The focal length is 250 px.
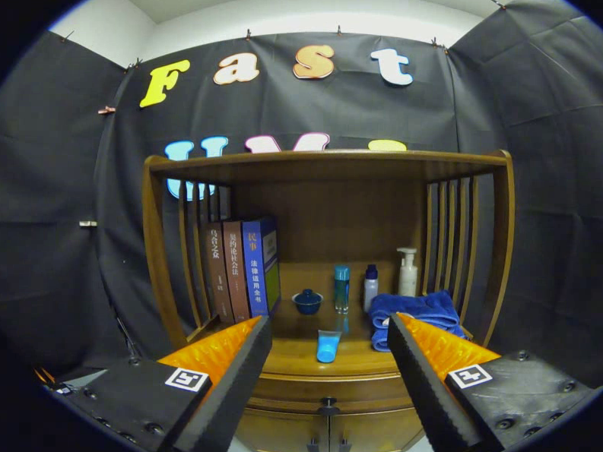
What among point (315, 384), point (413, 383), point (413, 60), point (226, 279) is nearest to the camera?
point (413, 383)

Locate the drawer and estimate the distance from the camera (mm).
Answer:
[330, 391], 300 mm

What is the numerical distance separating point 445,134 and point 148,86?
54.56 inches

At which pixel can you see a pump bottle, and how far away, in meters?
[407,273], 0.538 meters

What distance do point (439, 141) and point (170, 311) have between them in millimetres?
1040

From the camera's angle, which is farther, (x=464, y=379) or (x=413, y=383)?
(x=413, y=383)

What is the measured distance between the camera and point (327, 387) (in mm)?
301

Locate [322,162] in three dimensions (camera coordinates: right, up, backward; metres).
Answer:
(0.029, 0.105, -0.348)

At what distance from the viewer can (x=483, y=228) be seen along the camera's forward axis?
0.722 metres

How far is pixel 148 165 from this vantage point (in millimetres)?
345

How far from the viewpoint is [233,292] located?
52.2 centimetres

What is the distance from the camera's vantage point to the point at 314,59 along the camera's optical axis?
807 mm

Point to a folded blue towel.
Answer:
[415,314]

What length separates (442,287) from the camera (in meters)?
0.493

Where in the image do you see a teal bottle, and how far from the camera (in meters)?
(341,289), 0.553 meters

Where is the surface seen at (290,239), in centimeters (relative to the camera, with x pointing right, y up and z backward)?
(-3.1, -4.2, -66.5)

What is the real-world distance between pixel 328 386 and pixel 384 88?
3.551 ft

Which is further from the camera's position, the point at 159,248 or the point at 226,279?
the point at 226,279

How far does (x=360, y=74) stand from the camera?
31.93 inches

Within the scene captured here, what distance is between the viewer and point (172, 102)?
86.2 centimetres

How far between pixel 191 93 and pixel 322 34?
654mm

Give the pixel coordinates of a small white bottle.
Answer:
[371, 286]

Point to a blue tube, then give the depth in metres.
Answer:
(327,346), 0.415 metres
